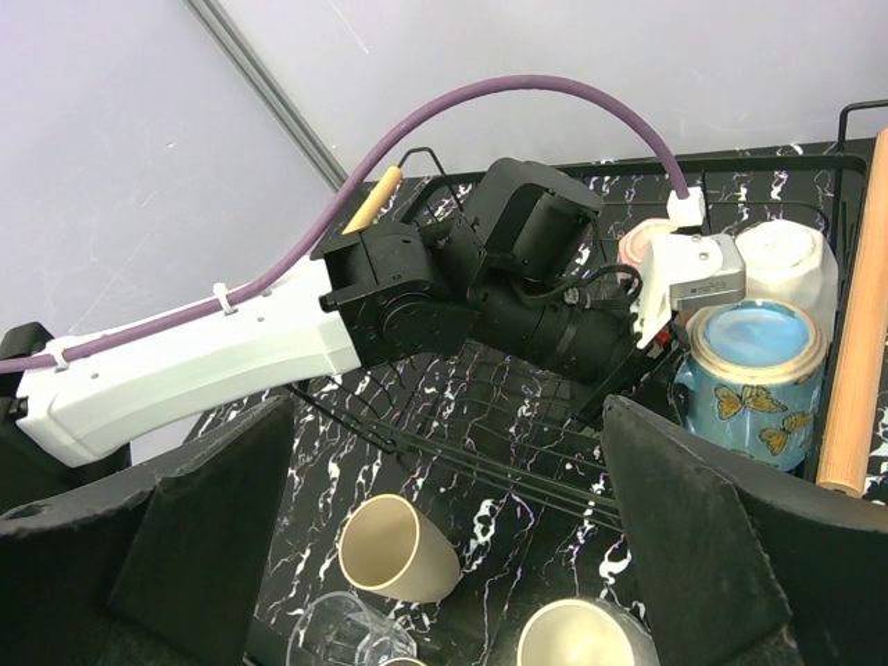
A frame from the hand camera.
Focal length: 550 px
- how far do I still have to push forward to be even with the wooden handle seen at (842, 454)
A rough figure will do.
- Roughly 39 millimetres ahead of the tips.
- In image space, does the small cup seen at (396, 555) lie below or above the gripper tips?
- In the image, the small cup seen at (396, 555) is below the gripper tips.
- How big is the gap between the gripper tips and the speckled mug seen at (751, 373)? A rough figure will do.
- 275 millimetres.
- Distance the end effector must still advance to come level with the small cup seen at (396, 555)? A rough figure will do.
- Looks like 89 millimetres.
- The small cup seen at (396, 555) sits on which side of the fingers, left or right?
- Going by the photo, left.
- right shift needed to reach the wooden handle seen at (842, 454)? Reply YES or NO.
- YES
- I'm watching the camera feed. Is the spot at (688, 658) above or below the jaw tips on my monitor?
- In the shot, the spot at (688, 658) is below the jaw tips.
